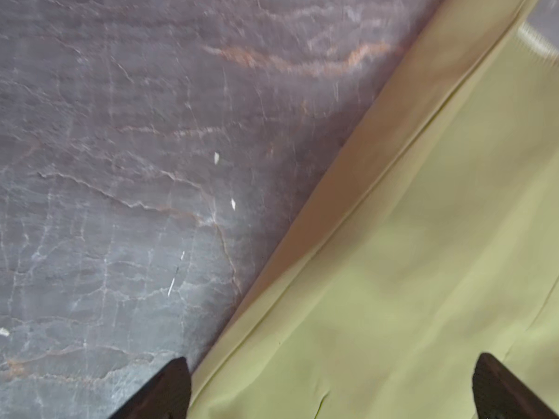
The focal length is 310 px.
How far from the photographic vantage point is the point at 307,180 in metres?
0.205

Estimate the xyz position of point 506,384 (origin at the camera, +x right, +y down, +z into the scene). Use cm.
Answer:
(5.7, 4.1, 7.2)

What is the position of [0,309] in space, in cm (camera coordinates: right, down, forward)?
(-15.0, 5.0, 20.3)

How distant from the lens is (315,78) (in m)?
0.207

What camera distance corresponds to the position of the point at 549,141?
0.203 meters

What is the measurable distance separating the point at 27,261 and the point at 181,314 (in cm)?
8.8

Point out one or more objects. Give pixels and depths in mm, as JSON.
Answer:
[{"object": "olive-green skirt", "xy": [444, 279], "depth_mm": 200}]

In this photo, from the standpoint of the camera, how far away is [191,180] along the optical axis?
0.673ft

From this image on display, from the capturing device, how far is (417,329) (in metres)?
0.199

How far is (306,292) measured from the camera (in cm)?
19.6

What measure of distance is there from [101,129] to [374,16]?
0.190 metres

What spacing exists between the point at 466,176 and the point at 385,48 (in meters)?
0.102

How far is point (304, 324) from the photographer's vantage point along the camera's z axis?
0.659 feet

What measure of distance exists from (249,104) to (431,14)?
14.6 cm

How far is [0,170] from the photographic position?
20.6cm
